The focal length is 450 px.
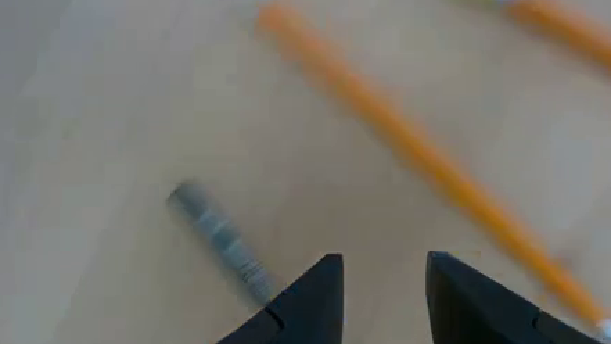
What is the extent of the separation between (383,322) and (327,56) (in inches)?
3.80

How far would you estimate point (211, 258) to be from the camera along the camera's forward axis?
0.15 metres

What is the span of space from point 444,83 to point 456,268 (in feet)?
0.29

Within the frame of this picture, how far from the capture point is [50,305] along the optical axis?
153mm

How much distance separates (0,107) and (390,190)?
0.439 ft

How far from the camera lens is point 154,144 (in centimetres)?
15.6

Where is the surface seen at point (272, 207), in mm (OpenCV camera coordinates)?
(-11, 12, 157)

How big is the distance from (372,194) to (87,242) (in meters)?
0.10

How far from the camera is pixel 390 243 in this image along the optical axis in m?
0.16

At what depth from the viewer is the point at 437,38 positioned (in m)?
0.16

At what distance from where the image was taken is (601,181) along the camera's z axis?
6.40 inches

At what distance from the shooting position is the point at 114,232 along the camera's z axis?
0.15 m

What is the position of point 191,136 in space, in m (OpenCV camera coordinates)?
(-0.039, -0.012, 0.156)

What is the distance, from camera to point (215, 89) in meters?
0.16

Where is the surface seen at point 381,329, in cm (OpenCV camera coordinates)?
(2.7, 5.7, 15.8)

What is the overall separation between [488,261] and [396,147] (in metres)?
0.05

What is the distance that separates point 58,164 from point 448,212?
135 millimetres

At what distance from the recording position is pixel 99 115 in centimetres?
15.5
